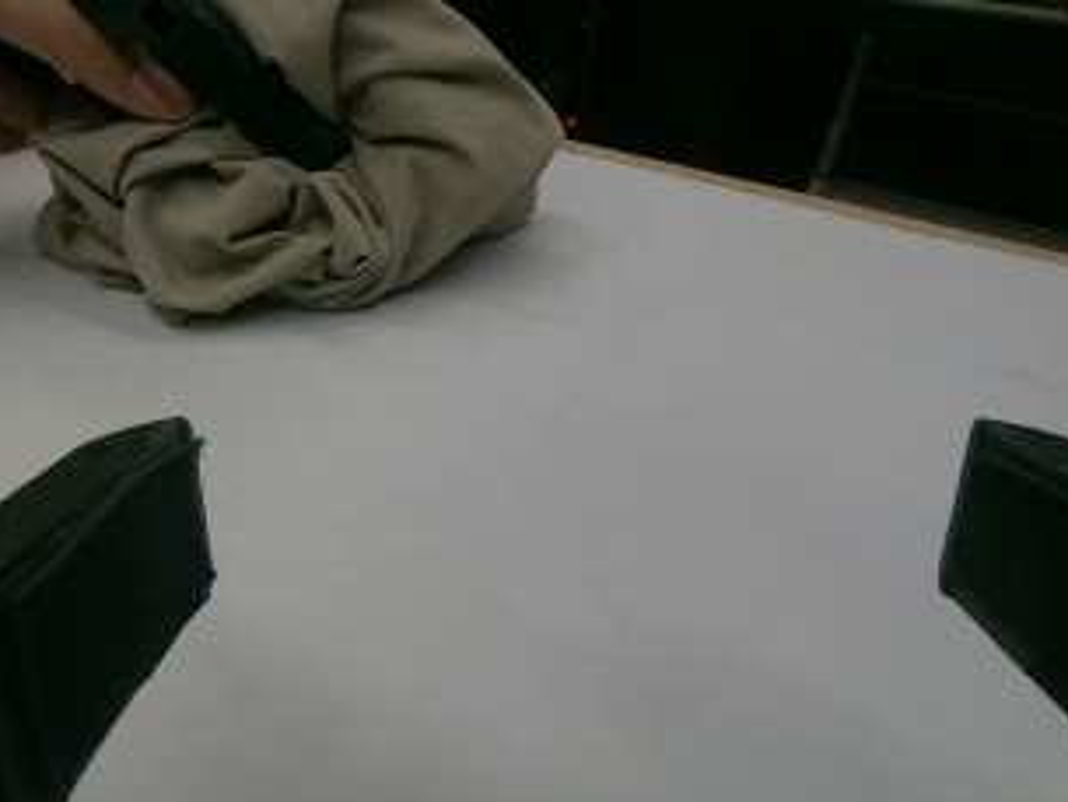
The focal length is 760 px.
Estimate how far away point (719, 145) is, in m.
1.634
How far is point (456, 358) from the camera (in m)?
0.254
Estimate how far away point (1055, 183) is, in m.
1.293
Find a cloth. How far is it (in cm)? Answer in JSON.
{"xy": [194, 218], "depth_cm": 24.9}
